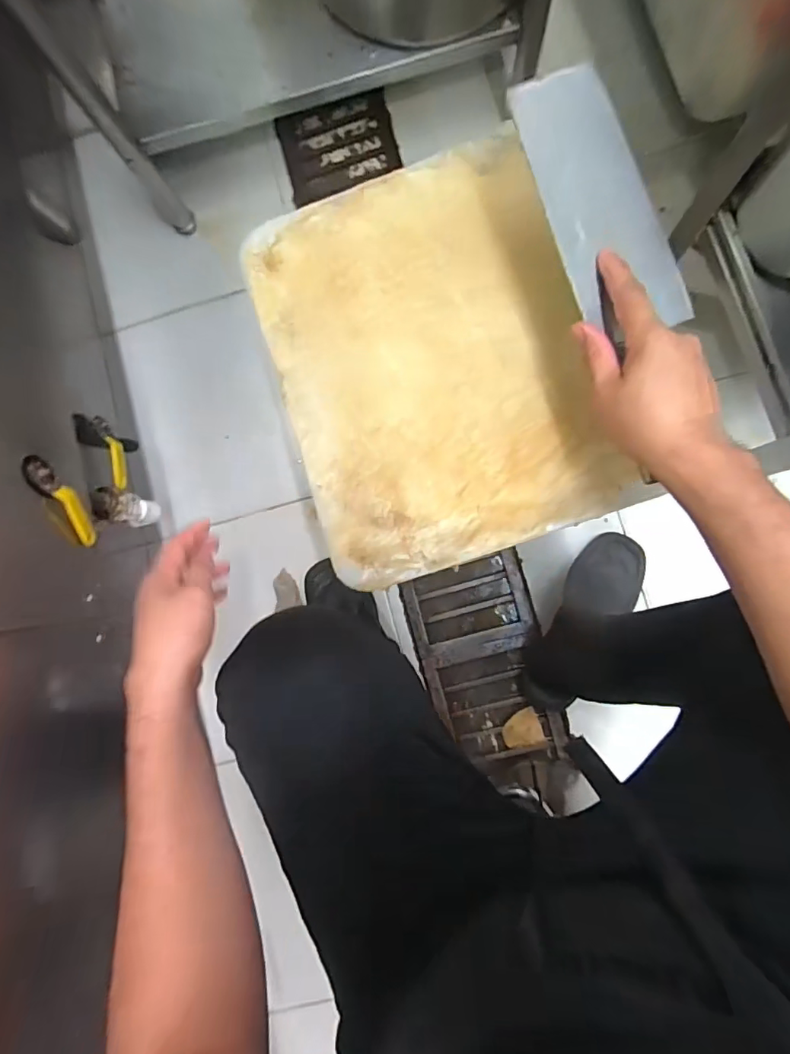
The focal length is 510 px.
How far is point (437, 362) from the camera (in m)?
0.478
